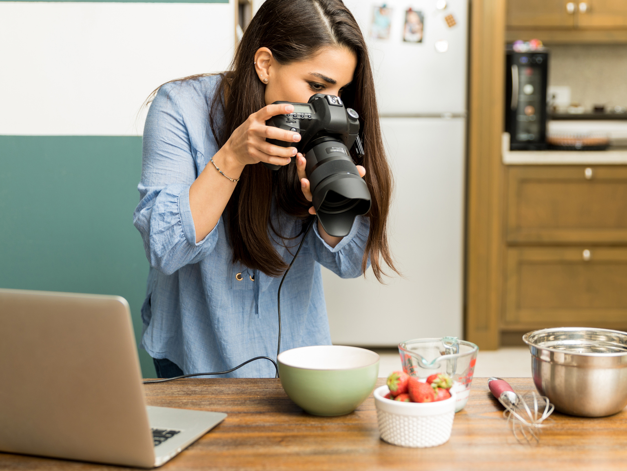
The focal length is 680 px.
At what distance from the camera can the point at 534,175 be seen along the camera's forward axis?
116 inches

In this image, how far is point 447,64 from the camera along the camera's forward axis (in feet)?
9.25

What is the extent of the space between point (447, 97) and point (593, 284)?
1.06 metres

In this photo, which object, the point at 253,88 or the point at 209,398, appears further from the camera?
the point at 253,88

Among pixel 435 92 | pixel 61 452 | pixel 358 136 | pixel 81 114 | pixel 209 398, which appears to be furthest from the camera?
pixel 435 92

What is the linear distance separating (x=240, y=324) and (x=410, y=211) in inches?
72.1

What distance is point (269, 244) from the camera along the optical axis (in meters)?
1.14

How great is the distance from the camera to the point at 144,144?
1.11 m

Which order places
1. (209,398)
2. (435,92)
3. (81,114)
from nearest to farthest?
(209,398), (81,114), (435,92)

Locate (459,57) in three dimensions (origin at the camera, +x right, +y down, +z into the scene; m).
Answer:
(0.61, -0.74, 2.82)

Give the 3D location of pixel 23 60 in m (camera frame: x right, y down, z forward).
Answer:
(-0.71, -0.43, 1.64)

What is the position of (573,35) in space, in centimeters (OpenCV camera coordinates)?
(121, -93, 318)

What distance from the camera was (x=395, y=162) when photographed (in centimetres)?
290

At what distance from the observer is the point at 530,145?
3.07 metres

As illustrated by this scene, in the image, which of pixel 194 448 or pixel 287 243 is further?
pixel 287 243

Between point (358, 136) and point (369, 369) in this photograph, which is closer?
point (369, 369)

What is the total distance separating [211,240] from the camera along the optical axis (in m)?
1.05

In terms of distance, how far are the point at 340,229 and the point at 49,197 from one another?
3.53 feet

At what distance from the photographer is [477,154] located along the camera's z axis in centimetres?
291

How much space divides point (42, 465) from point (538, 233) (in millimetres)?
2640

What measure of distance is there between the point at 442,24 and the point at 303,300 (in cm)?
193

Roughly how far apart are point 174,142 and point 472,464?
69cm

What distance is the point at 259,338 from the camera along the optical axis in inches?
46.9
